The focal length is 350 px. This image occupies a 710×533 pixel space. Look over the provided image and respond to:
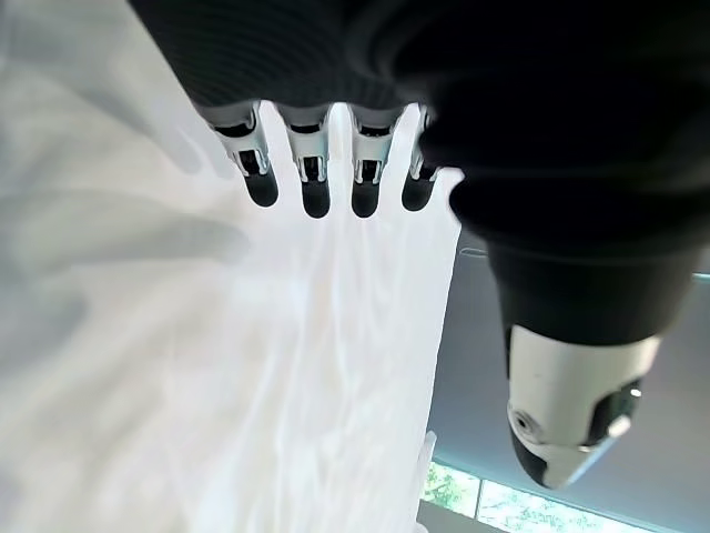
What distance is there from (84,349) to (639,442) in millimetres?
1704

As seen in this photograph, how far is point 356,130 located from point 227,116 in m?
0.046

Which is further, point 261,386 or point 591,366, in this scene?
point 261,386

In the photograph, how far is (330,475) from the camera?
39.9cm

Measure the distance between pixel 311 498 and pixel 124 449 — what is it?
253mm

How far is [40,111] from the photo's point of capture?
12.1 cm

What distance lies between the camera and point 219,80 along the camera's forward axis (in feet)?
0.239

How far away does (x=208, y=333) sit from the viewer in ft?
0.672

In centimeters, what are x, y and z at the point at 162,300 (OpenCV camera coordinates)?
(-10.1, 0.7, 17.6)

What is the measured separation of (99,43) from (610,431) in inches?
8.12

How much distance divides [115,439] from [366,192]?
168 mm

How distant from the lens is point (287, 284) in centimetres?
26.6

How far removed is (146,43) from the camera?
5.89 inches

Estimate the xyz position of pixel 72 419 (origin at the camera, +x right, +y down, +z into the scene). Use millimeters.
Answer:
(-124, 57, 148)

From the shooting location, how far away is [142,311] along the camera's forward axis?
0.550 ft

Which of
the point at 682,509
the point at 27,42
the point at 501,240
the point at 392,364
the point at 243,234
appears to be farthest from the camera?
the point at 682,509

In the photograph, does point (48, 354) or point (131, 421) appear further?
point (131, 421)

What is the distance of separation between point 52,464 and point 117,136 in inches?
5.51

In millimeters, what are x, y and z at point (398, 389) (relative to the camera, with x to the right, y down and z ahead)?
(64, 181, 611)

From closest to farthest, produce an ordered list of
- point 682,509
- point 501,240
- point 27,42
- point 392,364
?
point 501,240
point 27,42
point 392,364
point 682,509

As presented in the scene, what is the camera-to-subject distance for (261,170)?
0.140 metres

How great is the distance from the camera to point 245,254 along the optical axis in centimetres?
22.2

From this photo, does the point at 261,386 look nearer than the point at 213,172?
No
